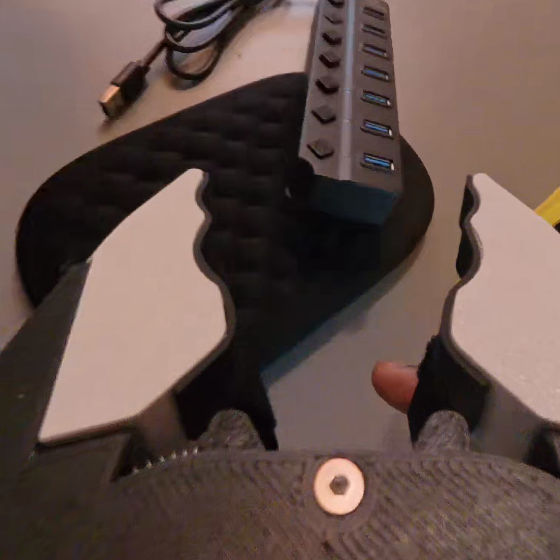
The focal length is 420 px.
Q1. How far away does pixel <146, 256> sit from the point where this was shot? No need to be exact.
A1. It's about 10 centimetres away.

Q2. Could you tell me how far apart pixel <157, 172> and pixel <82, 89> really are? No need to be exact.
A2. About 8 centimetres, straight-line.

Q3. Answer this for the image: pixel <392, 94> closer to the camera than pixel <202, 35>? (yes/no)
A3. yes

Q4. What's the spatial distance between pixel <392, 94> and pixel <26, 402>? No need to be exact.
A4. ~19 centimetres

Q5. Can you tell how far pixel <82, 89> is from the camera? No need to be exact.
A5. I'd say 23 centimetres.

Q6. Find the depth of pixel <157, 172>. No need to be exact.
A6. Estimated at 19 centimetres.

